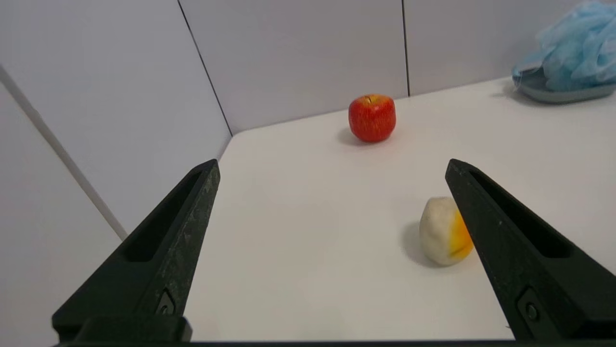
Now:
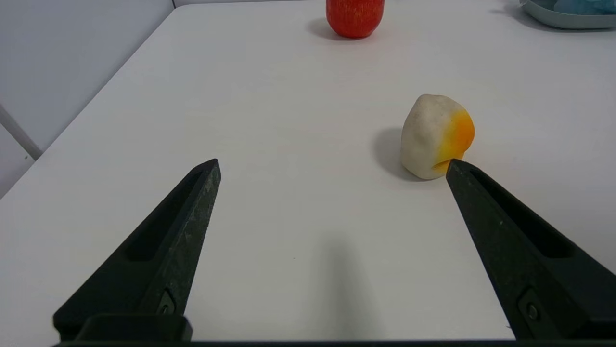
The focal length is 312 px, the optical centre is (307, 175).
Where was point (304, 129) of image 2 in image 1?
[344, 232]
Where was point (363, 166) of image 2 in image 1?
[394, 260]
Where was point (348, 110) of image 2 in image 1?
[378, 210]
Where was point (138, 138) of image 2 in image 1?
[220, 253]
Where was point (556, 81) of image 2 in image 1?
[557, 156]
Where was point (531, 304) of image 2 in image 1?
on the gripper
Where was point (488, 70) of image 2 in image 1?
[494, 155]
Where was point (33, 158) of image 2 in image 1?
hidden
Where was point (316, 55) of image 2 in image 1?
[347, 162]
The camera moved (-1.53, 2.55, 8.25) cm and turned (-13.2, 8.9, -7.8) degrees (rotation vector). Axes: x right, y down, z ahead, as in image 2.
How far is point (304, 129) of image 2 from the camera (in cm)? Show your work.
In image 1: (344, 232)
Lens distortion: small
Without the rotation = (344, 232) rotated by (13.2, -8.9, 7.8) degrees = (292, 161)
Parallax in y = 161 - 129 = 32 px
Pixels from centre = 161 - 175 = -14 px
Depth = (focal length · move down - pixels from centre · move ahead) / parallax = (312 · 2.55 - (-14) · 8.25) / 32 = (795.6 - (-115.5)) / 32 = 911.1 / 32 = 28.5 cm
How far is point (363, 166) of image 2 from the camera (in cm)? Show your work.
In image 1: (394, 260)
Lens distortion: small
Without the rotation = (394, 260) rotated by (13.2, -8.9, 7.8) degrees = (335, 192)
Parallax in x = 335 - 363 = -28 px
Pixels from centre = 335 - 307 = 28 px
Depth = (focal length · move right - pixels from centre · move ahead) / parallax = (312 · (-1.53) - 28 · 8.25) / (-28) = (-477.36 - 231) / (-28) = -708.36 / (-28) = 25.3 cm
